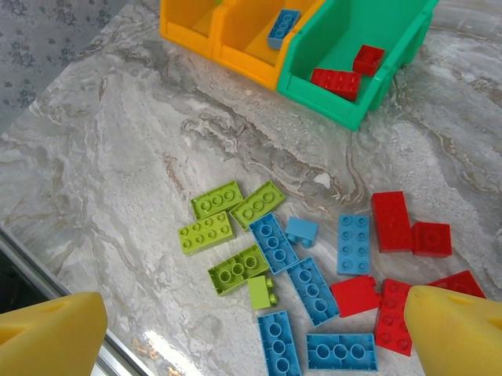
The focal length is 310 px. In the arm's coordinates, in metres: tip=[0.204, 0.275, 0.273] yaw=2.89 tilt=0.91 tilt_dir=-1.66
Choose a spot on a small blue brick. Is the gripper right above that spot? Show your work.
Small blue brick: pixel (330, 352)
Where the gripper would land: (307, 325)
Offset right in the image ≈ 0.021 m
Offset up in the image ≈ -0.026 m
Image right, in the arm's axes = (cos(yaw), sin(yaw)) = (cos(2.89), sin(2.89)) = (-0.969, 0.249)
Image up, in the arm's axes = (-sin(yaw), cos(yaw)) = (-0.249, -0.969)
Move = offset right × image right + offset up × image up = 0.021 × (-0.969, 0.249) + (-0.026) × (-0.249, -0.969) = (-0.014, 0.030) m
Goal = tip + move = (0.204, 0.275) + (-0.014, 0.030) = (0.190, 0.305) m
Distance to move = √((-0.014)² + 0.030²) = 0.033 m
Lined up (within 0.02 m)? 0.033 ≥ 0.02, so no
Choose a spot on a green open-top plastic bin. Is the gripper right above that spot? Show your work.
Green open-top plastic bin: pixel (391, 25)
Where the gripper would land: (307, 325)
Offset right in the image ≈ 0.150 m
Offset up in the image ≈ 0.362 m
Image right, in the arm's axes = (cos(yaw), sin(yaw)) = (cos(2.89), sin(2.89)) = (-0.969, 0.249)
Image up, in the arm's axes = (-sin(yaw), cos(yaw)) = (-0.249, -0.969)
Move = offset right × image right + offset up × image up = 0.150 × (-0.969, 0.249) + 0.362 × (-0.249, -0.969) = (-0.235, -0.313) m
Goal = tip + move = (0.204, 0.275) + (-0.235, -0.313) = (-0.031, -0.038) m
Distance to move = √((-0.235)² + (-0.313)²) = 0.391 m
Lined up (within 0.02 m)? 0.391 ≥ 0.02, so no
